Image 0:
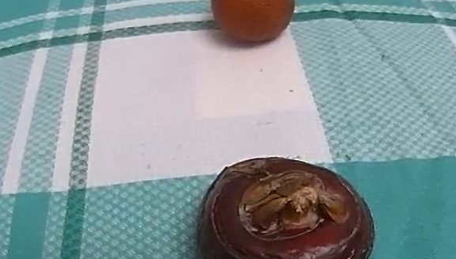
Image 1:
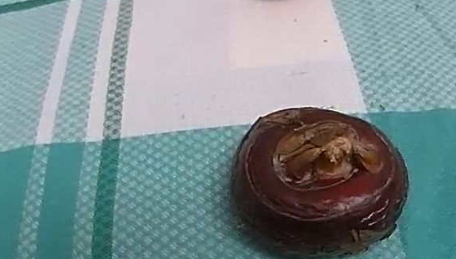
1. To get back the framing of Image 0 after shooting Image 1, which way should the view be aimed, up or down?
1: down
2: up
2
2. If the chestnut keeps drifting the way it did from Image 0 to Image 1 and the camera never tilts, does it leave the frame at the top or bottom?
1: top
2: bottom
1
